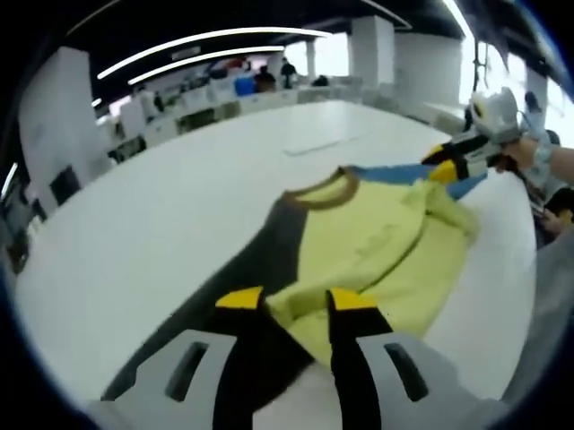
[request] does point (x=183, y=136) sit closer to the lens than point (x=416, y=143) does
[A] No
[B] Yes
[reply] [A]
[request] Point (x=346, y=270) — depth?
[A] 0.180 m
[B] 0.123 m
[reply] [A]
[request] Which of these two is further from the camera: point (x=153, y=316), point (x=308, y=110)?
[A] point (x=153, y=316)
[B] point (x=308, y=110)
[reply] [B]
